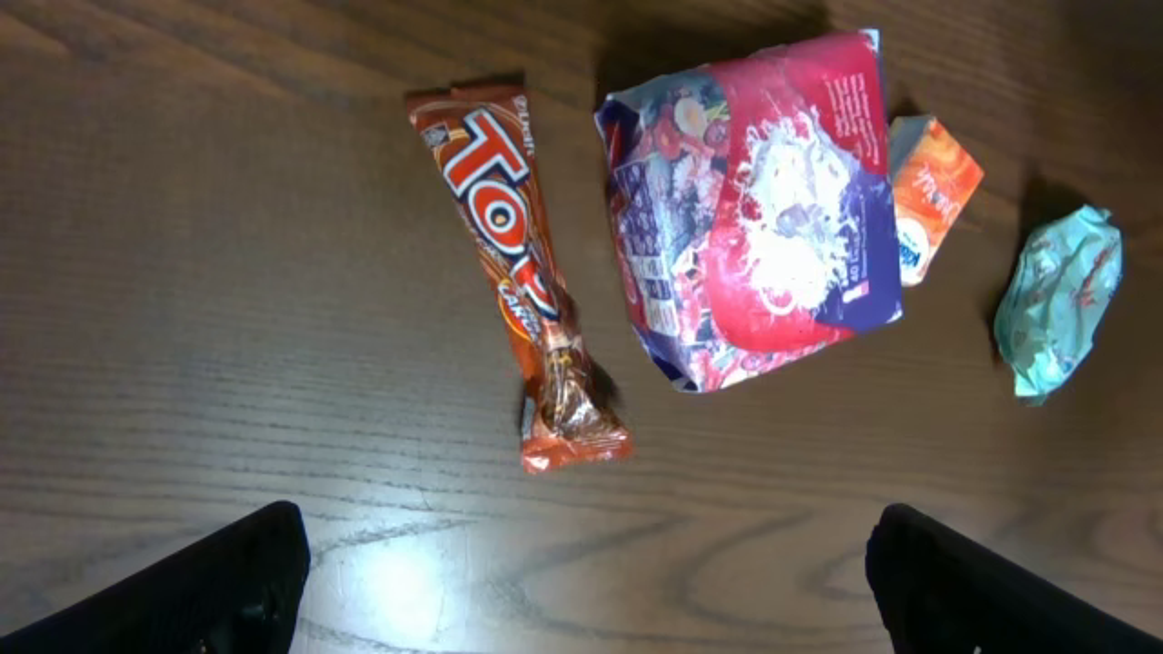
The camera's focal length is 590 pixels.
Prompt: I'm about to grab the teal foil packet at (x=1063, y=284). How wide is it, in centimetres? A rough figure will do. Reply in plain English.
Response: The real-world width of the teal foil packet at (x=1063, y=284) is close to 5 cm.

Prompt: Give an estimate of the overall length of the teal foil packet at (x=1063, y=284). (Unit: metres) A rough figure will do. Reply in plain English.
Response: The longest measurement of the teal foil packet at (x=1063, y=284) is around 0.12 m.

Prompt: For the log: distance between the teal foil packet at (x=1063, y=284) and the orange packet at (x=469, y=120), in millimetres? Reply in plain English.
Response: Taking depth into account, the teal foil packet at (x=1063, y=284) and the orange packet at (x=469, y=120) are 339 mm apart.

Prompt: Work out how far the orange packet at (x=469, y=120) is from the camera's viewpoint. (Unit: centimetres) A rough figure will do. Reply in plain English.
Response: The orange packet at (x=469, y=120) has a depth from the camera of 23 cm.

